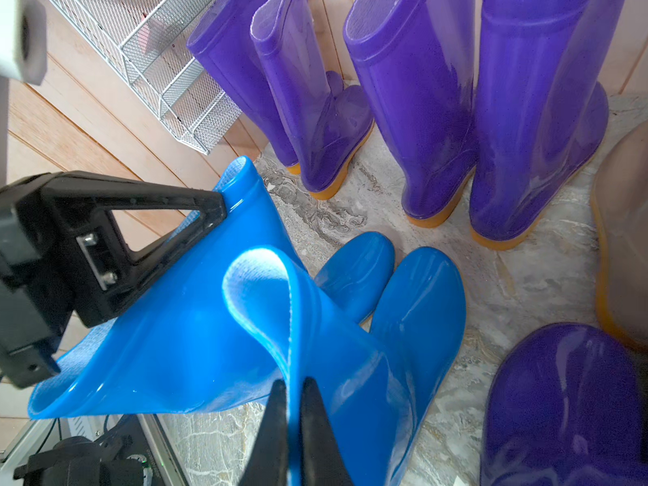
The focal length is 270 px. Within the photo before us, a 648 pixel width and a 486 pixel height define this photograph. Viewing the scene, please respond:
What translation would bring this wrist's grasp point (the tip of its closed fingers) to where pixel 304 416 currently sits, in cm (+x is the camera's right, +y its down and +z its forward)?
(0.4, -0.5, -2.1)

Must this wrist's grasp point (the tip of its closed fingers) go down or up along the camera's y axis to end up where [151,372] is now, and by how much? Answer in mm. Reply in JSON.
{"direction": "down", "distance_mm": 26}

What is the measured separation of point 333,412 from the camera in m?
0.12

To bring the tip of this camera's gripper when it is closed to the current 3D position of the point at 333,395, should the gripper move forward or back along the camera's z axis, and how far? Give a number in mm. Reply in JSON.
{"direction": "forward", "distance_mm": 26}

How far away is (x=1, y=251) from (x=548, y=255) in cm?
45.0

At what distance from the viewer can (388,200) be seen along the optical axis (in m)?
0.45

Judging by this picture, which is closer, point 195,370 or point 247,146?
point 195,370

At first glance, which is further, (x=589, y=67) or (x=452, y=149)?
(x=452, y=149)

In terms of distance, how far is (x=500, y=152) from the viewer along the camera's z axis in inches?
9.06

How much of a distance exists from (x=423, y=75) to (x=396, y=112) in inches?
1.17

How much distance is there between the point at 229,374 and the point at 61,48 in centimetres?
50.6

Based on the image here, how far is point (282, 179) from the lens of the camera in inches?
22.31

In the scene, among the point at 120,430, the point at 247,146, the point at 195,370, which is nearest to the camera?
the point at 195,370

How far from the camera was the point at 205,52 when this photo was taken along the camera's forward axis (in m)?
0.33

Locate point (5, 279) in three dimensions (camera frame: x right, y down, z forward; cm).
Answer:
(-12.7, 1.4, 9.5)

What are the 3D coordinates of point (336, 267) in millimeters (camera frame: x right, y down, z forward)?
(15, 31, 373)

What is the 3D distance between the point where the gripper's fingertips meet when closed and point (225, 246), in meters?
0.10

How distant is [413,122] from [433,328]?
0.655ft

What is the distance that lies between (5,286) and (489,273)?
1.346 ft

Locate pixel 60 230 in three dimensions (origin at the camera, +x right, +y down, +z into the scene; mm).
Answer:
(-121, -5, 112)

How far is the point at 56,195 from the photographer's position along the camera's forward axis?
0.356 ft

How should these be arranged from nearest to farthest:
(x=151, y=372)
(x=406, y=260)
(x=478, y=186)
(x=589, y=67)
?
1. (x=151, y=372)
2. (x=589, y=67)
3. (x=478, y=186)
4. (x=406, y=260)

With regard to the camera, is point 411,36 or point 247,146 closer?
point 411,36

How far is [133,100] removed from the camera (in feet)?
1.45

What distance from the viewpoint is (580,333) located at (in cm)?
25.7

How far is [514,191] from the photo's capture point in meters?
0.27

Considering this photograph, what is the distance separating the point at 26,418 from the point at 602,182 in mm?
994
